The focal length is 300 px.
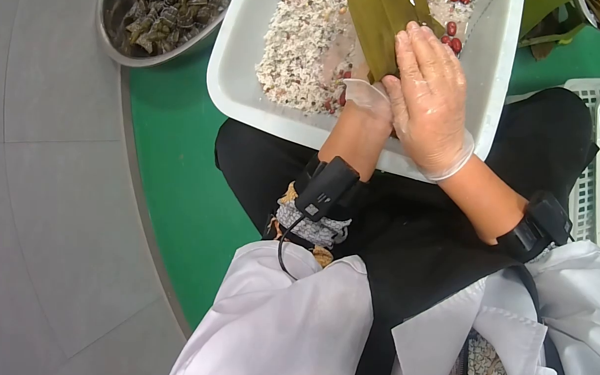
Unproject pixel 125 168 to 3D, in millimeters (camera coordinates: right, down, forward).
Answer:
(-680, -47, 1032)

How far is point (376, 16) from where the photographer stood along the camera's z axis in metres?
0.24

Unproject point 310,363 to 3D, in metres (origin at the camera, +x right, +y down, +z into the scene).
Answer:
(0.001, 0.129, 0.195)

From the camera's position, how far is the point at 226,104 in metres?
0.41

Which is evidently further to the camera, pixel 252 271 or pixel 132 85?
pixel 132 85

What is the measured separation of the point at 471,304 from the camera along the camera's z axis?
7.59 inches

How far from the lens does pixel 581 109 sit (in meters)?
0.31

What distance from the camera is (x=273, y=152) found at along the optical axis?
0.42 m

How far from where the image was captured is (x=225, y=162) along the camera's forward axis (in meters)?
0.45

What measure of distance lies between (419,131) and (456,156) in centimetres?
5.3

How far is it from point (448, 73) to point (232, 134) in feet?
1.00

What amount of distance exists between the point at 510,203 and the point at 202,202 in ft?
3.20

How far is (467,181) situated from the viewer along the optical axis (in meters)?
0.29

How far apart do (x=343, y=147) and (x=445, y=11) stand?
0.36 m

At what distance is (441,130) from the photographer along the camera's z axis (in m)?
0.27

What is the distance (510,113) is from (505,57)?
14.3 cm

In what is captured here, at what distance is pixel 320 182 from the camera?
0.30 m

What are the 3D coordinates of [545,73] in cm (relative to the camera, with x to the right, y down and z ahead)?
(70.5, -31.7, 62.3)

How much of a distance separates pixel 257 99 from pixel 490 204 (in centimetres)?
37.9
